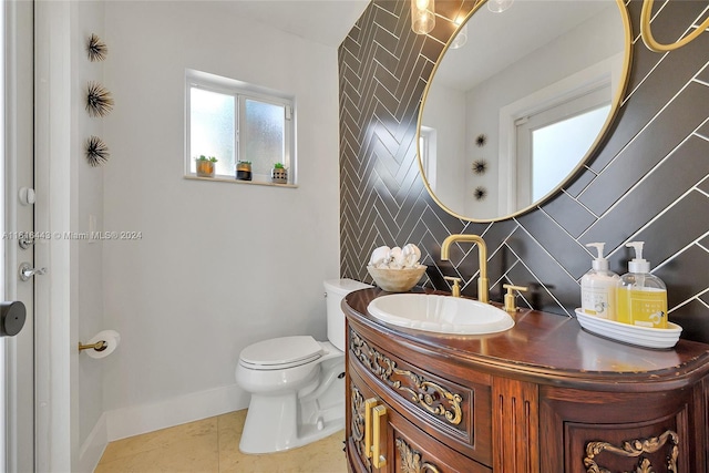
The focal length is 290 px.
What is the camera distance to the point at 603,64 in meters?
0.77

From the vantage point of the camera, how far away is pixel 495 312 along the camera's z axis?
0.82 meters

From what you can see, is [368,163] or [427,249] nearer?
[427,249]

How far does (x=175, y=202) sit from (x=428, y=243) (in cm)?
144

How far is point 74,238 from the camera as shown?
116cm

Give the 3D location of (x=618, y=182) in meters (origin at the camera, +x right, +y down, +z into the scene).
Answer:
(0.67, -0.14, 0.74)

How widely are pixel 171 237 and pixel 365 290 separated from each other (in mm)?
1213

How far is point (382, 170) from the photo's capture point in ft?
5.47

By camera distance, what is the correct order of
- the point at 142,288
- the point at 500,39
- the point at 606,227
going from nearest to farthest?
the point at 606,227 → the point at 500,39 → the point at 142,288

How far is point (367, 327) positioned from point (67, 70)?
4.80 feet

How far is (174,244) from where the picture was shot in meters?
1.68

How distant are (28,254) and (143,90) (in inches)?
41.9

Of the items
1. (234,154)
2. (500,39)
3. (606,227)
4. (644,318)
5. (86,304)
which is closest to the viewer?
(644,318)

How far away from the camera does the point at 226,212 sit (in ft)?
5.92

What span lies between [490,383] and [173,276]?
1.73 meters

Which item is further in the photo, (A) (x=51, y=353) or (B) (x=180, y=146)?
(B) (x=180, y=146)

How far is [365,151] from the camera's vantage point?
1.83 meters

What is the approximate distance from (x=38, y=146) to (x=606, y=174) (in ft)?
6.06

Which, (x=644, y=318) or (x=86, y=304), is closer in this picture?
(x=644, y=318)

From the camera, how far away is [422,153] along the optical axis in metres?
1.37

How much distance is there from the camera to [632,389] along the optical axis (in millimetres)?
447

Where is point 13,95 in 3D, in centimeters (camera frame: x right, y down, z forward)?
(-111, -46, 94)

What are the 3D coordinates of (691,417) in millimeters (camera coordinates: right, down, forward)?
(633, 339, 544)
